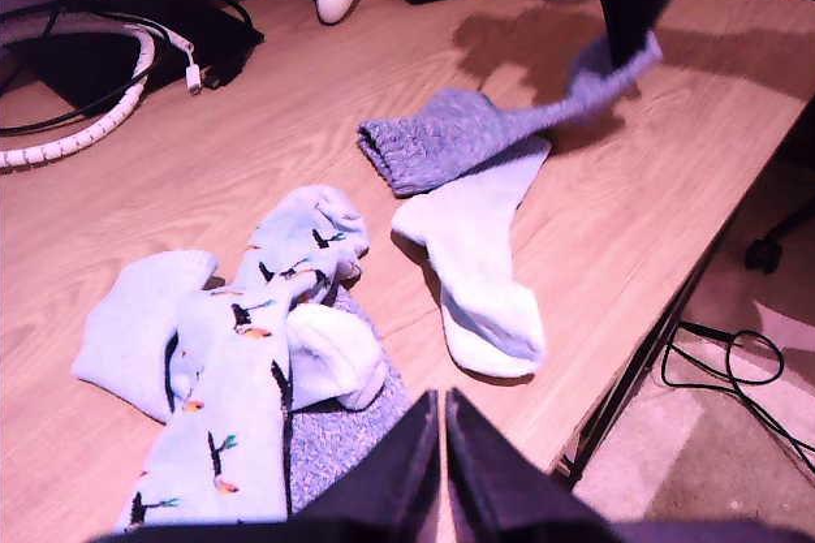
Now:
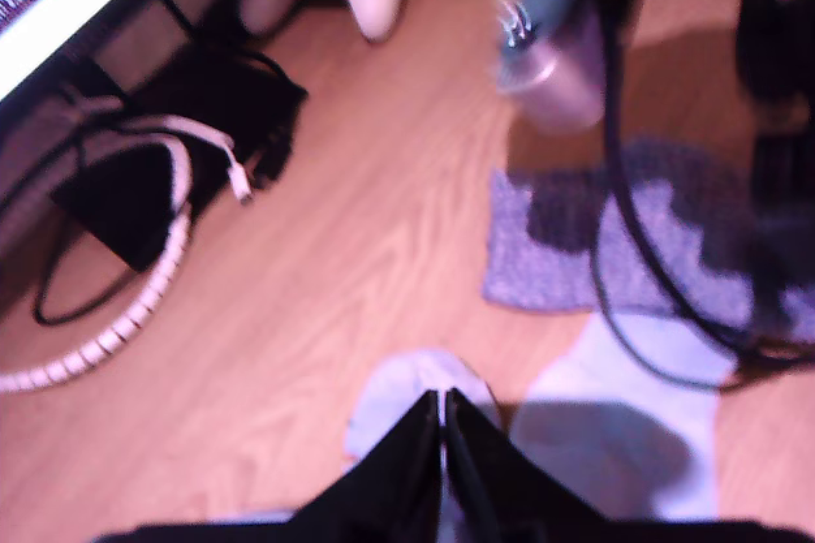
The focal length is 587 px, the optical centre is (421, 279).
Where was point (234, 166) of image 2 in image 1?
[192, 65]
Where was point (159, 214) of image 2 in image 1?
[119, 78]
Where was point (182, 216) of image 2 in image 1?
[139, 84]
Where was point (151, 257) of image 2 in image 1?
[101, 106]
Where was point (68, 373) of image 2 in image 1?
[8, 164]
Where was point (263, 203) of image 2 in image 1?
[209, 97]
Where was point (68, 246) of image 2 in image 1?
[16, 87]
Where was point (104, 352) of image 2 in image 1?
[43, 157]
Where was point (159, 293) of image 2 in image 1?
[104, 130]
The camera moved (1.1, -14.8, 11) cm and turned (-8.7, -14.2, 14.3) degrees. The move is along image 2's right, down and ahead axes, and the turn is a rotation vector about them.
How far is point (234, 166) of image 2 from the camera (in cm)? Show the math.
In image 1: (192, 65)
Lens distortion: small
Without the rotation = (192, 65) rotated by (8.7, 14.2, -14.3) degrees = (283, 25)
Disparity in y = 25 − 166 = -141 px
Pixels from centre = 25 − 279 = -254 px
Depth = (focal length × move down − pixels from centre × move ahead) ÷ disparity = (587 × (-14.8) − (-254) × 11) ÷ (-141) = (-8687.6 − (-2794)) ÷ (-141) = -5893.6 ÷ (-141) = 41.8 cm
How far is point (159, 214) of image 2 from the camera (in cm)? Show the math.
In image 1: (119, 78)
Lens distortion: small
Without the rotation = (119, 78) rotated by (8.7, 14.2, -14.3) degrees = (226, 61)
Disparity in y = 61 − 214 = -153 px
Pixels from centre = 61 − 279 = -218 px
Depth = (focal length × move down − pixels from centre × move ahead) ÷ disparity = (587 × (-14.8) − (-218) × 11) ÷ (-153) = (-8687.6 − (-2398)) ÷ (-153) = -6289.6 ÷ (-153) = 41.1 cm
